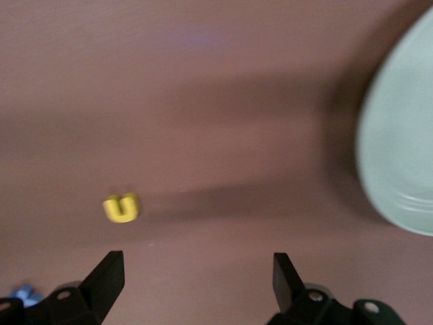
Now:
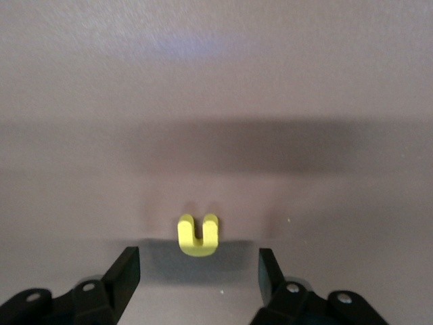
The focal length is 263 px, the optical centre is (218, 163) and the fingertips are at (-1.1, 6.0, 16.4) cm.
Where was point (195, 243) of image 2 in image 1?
[119, 214]
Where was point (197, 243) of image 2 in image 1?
[121, 213]
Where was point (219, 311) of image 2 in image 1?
[151, 257]
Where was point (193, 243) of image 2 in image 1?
[118, 214]
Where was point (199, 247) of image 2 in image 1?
[123, 216]
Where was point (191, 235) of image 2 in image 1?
[115, 209]
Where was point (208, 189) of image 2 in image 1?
[123, 176]
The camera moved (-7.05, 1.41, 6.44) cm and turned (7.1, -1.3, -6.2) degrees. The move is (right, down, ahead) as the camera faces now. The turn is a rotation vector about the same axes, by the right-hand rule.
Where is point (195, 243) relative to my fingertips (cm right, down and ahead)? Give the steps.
Same point in image 1: (119, 214)
Lens distortion: small
Without the rotation = (119, 214) rotated by (-7.1, 1.3, 6.2) degrees = (116, 237)
Parallax in x = 116 − 195 = -79 px
Pixels from centre = 116 − 218 = -102 px
Depth = (focal length × move right − pixels from centre × move ahead) ÷ parallax = (263 × (-7.05) − (-102) × 6.44) ÷ (-79) = (-1854.15 − (-656.88)) ÷ (-79) = -1197.27 ÷ (-79) = 15.2 cm
Right of the camera = (x − centre x) × depth ÷ focal length = (195 − 218) × 15.2 ÷ 263 = -1.3 cm
Down from the camera = (y − centre y) × depth ÷ focal length = (243 − 163) × 15.2 ÷ 263 = 4.6 cm
From the fingertips = (right, down, depth) − fingertips = (-1.3, 4.6, 15.2) − (-1.1, 6.0, 16.4) = (-0.2, -1.4, -1.2) cm
Between the fingers? maybe
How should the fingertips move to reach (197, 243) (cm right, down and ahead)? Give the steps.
Same point in image 1: (121, 213)
Lens distortion: small
Without the rotation = (121, 213) rotated by (-7.1, 1.3, 6.2) degrees = (118, 236)
Parallax in x = 118 − 197 = -79 px
Pixels from centre = 118 − 218 = -100 px
Depth = (focal length × move right − pixels from centre × move ahead) ÷ parallax = (263 × (-7.05) − (-100) × 6.44) ÷ (-79) = (-1854.15 − (-644)) ÷ (-79) = -1210.15 ÷ (-79) = 15.3 cm
Right of the camera = (x − centre x) × depth ÷ focal length = (197 − 218) × 15.3 ÷ 263 = -1.2 cm
Down from the camera = (y − centre y) × depth ÷ focal length = (243 − 163) × 15.3 ÷ 263 = 4.7 cm
From the fingertips = (right, down, depth) − fingertips = (-1.2, 4.7, 15.3) − (-1.1, 6.0, 16.4) = (-0.1, -1.3, -1.1) cm
Between the fingers? maybe
